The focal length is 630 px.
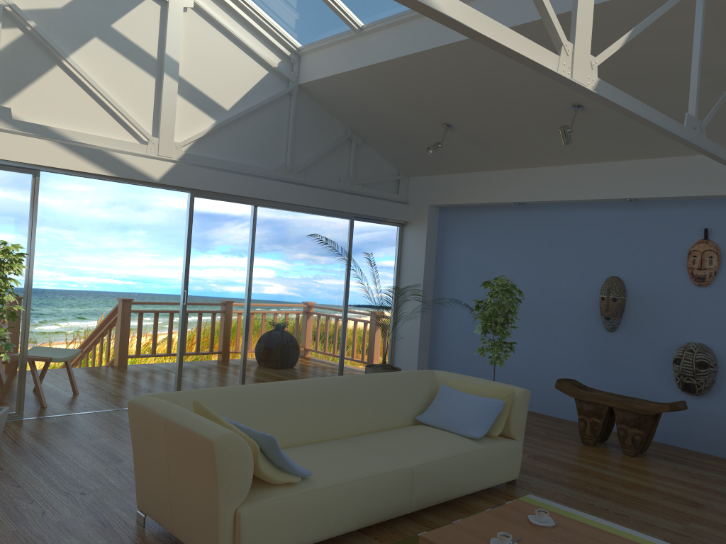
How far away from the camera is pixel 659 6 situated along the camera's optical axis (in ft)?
13.2

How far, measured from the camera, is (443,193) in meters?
7.40

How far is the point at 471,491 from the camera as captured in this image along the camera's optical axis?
3.77m

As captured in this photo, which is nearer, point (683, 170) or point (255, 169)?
point (683, 170)

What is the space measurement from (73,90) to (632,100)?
13.9 ft

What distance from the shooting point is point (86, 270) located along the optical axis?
1148 cm

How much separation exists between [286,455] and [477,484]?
135 centimetres

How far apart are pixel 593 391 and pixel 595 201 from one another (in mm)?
1873

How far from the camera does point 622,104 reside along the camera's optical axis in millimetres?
3045

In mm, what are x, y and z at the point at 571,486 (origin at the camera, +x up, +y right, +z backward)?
(-1459, 1421, -4278)

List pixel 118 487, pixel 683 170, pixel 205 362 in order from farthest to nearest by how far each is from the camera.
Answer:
1. pixel 205 362
2. pixel 683 170
3. pixel 118 487

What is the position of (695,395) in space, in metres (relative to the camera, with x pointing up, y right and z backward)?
(-1.07, 2.89, -5.45)

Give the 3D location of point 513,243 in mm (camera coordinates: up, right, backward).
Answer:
(315, 1653, -6900)

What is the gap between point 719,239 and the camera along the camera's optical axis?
541 centimetres

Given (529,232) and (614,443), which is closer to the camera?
(614,443)

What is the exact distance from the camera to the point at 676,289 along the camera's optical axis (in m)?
5.64

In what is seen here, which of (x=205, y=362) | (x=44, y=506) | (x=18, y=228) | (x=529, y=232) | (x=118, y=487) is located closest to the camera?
(x=44, y=506)

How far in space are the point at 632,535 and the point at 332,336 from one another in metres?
4.14

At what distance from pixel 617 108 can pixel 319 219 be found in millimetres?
4243

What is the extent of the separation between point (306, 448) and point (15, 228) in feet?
10.0

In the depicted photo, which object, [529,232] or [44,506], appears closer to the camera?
[44,506]

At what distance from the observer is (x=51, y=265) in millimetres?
11157

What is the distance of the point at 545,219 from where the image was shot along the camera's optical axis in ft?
21.8
